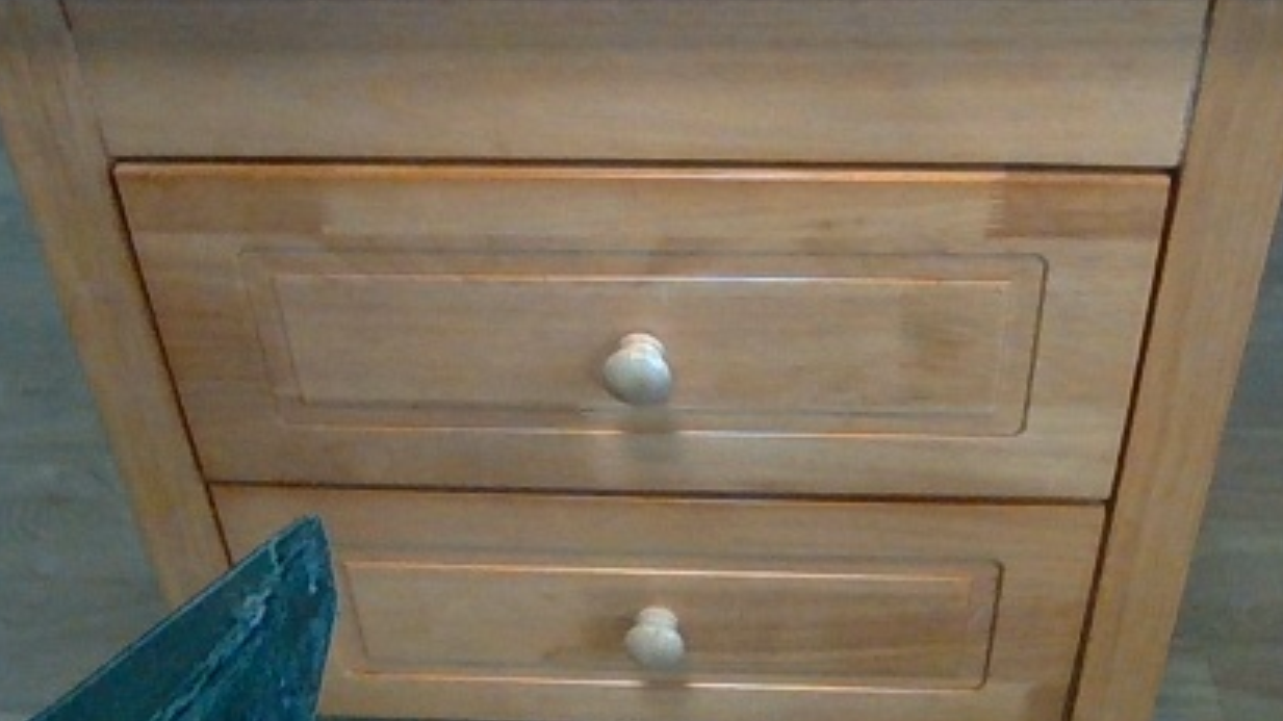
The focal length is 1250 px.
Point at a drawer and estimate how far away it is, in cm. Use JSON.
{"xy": [376, 326], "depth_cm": 47.0}
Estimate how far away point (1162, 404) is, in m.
0.474
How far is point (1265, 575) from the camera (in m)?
0.809
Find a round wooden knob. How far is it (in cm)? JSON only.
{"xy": [638, 379], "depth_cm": 45.3}
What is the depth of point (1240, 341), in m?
0.457
